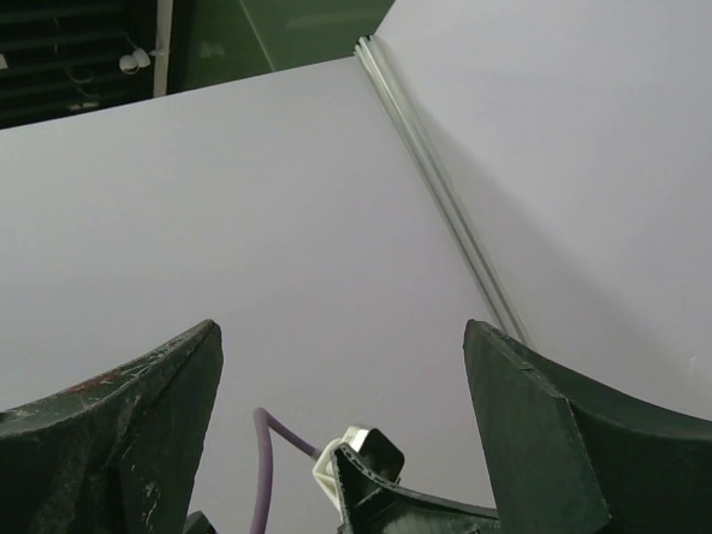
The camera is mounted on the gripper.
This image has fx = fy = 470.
Query: The surface at [488, 282] and the surface at [193, 22]: which one is nearer to the camera?
A: the surface at [488, 282]
B: the surface at [193, 22]
Result: A
Query: Which is nearer in depth, the surface at [191, 66] or the surface at [452, 316]?
A: the surface at [452, 316]
B: the surface at [191, 66]
Result: A
Query: Determine whether the surface at [606, 233] is located at a distance greater than 40 inches from the camera.
A: No
B: Yes
Result: A
Query: Along the viewing direction, how far away is the surface at [374, 389]?
A: 28.4 inches
B: 17.1 inches
C: 47.3 inches
Result: A
Query: Roughly how far is the surface at [452, 316] from the surface at [193, 22] in the actual scene?
A: 68.7 inches
B: 116.9 inches
Result: A
Query: How far is the surface at [500, 30] from me, looking through this camera?
A: 52.4 inches
B: 36.7 inches
C: 25.7 inches
D: 18.0 inches
Result: C
Query: Let me check the distance from the surface at [191, 66] to the surface at [374, 389].
A: 74.5 inches
B: 34.6 inches
Result: A
